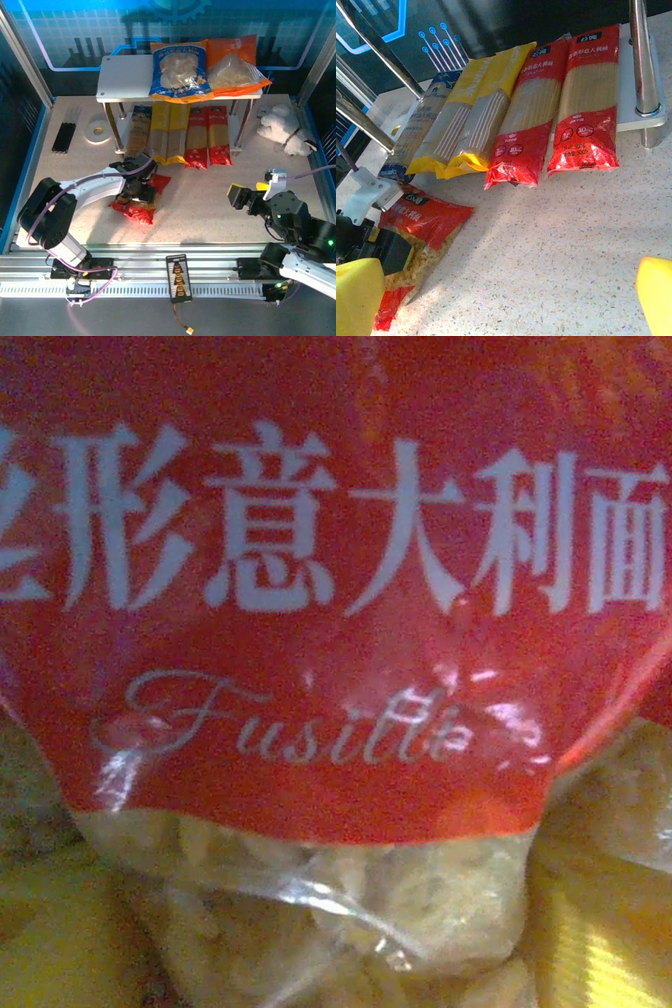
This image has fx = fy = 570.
To line up on the bag at (325, 599), the camera view shows the gripper should go up.
The z-distance from the camera to the bag at (325, 599) is 5 cm.
